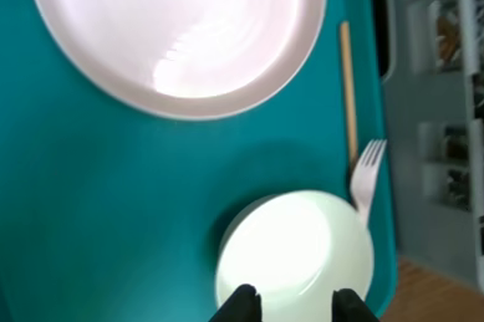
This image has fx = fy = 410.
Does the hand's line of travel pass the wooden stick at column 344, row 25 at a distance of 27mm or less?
No

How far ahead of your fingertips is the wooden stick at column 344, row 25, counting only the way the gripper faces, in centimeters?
Roughly 26cm ahead of the tips.

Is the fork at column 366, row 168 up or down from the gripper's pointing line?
In gripper coordinates, the vertical direction toward the fork at column 366, row 168 is down.

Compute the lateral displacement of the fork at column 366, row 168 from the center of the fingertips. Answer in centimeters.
6cm to the right, roughly.

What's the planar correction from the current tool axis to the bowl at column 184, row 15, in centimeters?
The sideways and vertical offset from the gripper's axis to the bowl at column 184, row 15 is 8cm to the left and 4cm up.

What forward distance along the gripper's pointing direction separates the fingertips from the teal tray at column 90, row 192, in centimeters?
Around 16cm forward.

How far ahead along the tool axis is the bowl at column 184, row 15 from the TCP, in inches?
9in or so.

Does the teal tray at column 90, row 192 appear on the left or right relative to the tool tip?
Should be left.

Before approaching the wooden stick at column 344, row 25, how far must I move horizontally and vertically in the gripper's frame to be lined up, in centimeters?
Move the gripper 4cm to the right and 3cm up.

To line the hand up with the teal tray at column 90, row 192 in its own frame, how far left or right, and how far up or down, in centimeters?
The in-plane displacement from the gripper axis to the teal tray at column 90, row 192 amounts to 14cm to the left and 7cm down.

